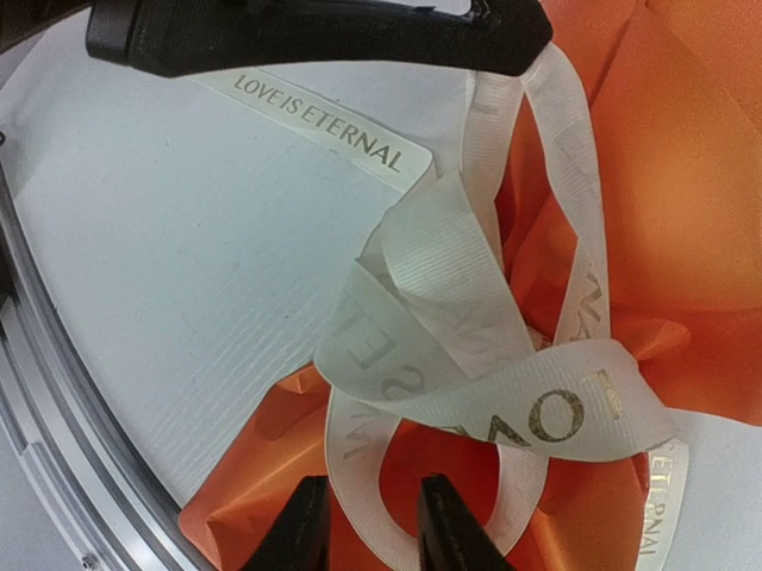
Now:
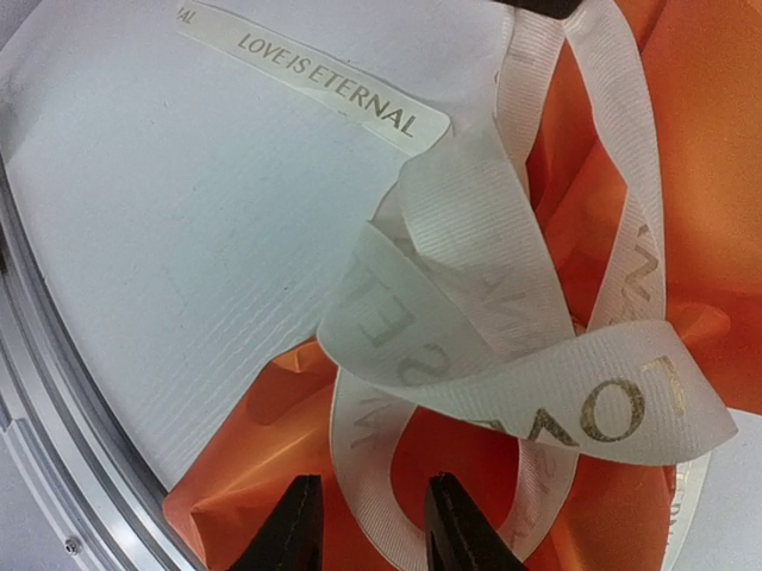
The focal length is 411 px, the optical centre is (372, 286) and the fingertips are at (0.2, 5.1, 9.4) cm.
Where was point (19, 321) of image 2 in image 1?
[33, 350]
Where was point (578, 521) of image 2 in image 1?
[557, 520]
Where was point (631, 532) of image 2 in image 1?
[607, 529]
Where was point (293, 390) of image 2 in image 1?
[296, 409]
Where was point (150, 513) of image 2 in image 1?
[165, 529]
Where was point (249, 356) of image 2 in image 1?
[254, 379]
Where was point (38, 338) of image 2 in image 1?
[52, 365]
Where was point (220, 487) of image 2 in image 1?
[233, 497]
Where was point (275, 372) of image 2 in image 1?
[280, 394]
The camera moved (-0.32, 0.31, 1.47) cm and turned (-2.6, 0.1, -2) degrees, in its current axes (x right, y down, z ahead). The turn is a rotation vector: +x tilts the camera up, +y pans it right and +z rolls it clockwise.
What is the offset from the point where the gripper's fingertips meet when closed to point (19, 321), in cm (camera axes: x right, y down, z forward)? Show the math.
Same point in image 1: (33, 350)
Lens distortion: too large to triangulate
Estimated depth ≈ 18.8 cm
Right of the camera ≈ -21.8 cm
Down from the camera ≈ 2.2 cm
From the fingertips = (right, down, depth) − fingertips = (-21.8, 2.2, 18.8) − (0.2, 5.1, 9.4) = (-22.0, -2.9, 9.4) cm
Is that point where the fingertips would close? no
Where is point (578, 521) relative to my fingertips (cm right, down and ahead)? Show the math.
Same point in image 1: (557, 520)
Lens distortion: too large to triangulate
Estimated depth ≈ 8.1 cm
Right of the camera ≈ 5.1 cm
Down from the camera ≈ 5.8 cm
From the fingertips = (right, down, depth) − fingertips = (5.1, 5.8, 8.1) − (0.2, 5.1, 9.4) = (4.9, 0.7, -1.3) cm
Is that point where the fingertips would close? maybe
